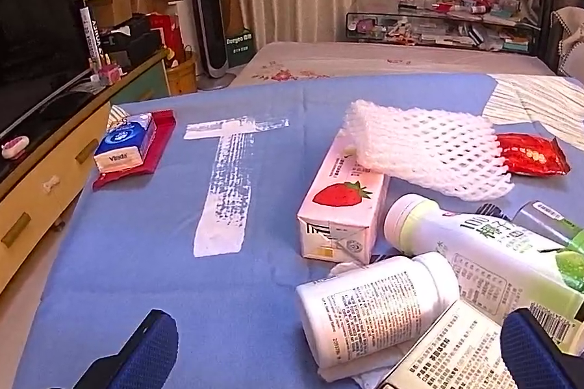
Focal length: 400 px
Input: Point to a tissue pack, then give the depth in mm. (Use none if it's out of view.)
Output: (124,145), 361 mm
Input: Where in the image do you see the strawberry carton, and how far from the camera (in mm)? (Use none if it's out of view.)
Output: (341,204), 266 mm
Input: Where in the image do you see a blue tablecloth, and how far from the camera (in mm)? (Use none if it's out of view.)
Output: (156,260), 283 mm
